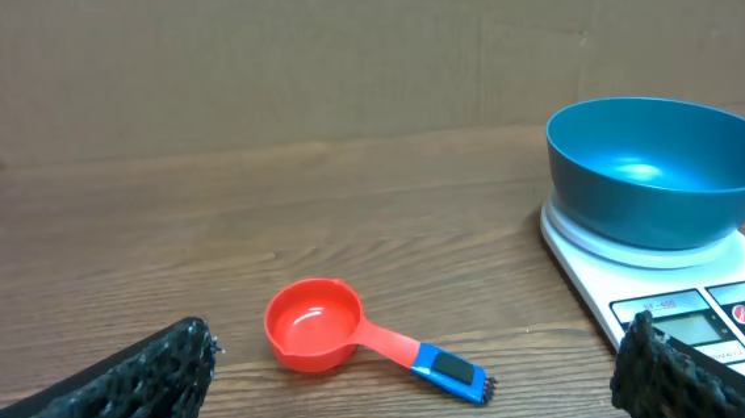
How far do I shift left or right to line up with the scoop at pixel (317,322)? Roughly is fine. Reply in plain English.
Answer:
I'd say 7 centimeters left.
The scale at pixel (731,302) — left of the gripper or not?
Answer:
No.
How far must I translate sideways so my jaws align with the bowl at pixel (670,168)? Roughly is fine. Reply in plain English.
Answer:
Looks like 23 centimeters right.
